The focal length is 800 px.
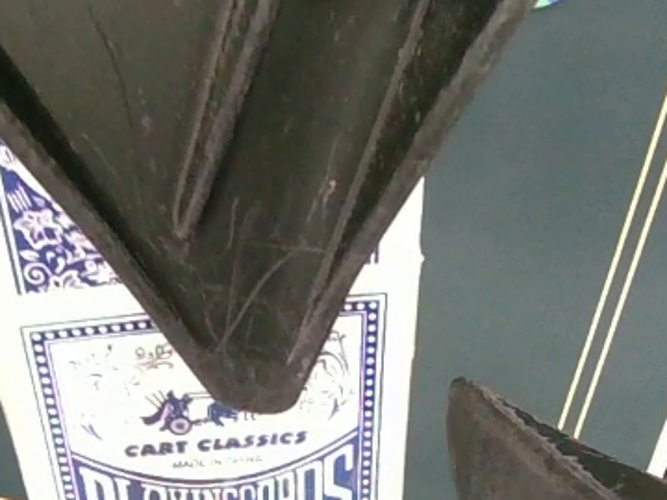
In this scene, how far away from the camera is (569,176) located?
1.037ft

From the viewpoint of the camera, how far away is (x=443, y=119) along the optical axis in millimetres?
88

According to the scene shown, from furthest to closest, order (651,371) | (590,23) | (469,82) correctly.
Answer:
(651,371) > (590,23) > (469,82)

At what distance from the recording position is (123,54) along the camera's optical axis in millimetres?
87

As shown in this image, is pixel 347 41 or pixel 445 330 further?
pixel 445 330

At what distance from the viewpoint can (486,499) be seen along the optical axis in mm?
127

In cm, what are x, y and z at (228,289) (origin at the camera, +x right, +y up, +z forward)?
(-1.4, -0.5, 10.5)

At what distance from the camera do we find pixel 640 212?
31.8 centimetres

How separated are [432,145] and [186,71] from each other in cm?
2.9

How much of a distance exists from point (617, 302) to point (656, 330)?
0.064 feet

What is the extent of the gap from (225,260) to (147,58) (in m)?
0.028

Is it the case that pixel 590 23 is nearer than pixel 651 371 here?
Yes

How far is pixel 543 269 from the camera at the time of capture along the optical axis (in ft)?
1.069

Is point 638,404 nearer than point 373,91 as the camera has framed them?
No

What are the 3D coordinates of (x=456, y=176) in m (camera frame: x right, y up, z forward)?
(0.047, 0.028, 0.318)

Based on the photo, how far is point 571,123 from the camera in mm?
311

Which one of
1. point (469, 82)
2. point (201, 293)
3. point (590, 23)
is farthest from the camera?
point (590, 23)

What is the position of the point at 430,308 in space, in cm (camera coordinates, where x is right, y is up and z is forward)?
(3.9, -2.4, 33.3)

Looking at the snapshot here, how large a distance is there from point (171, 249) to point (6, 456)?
313 millimetres

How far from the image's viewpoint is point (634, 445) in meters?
0.343

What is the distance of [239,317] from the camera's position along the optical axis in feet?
0.354

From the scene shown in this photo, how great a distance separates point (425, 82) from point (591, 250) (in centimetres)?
25.2
